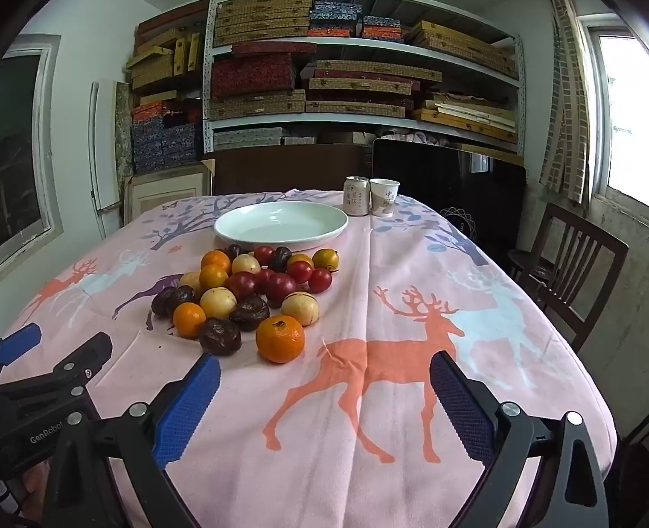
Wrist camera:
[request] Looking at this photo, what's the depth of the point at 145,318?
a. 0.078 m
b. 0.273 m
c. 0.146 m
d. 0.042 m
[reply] b. 0.273 m
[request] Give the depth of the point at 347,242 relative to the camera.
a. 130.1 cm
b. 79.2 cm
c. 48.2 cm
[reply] c. 48.2 cm
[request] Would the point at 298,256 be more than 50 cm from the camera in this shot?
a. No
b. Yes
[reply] a. No
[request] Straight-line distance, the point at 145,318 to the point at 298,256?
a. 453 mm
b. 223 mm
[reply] b. 223 mm
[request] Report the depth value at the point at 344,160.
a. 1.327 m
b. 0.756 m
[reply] a. 1.327 m
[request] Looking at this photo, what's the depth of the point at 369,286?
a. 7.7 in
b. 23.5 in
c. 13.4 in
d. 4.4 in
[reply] c. 13.4 in
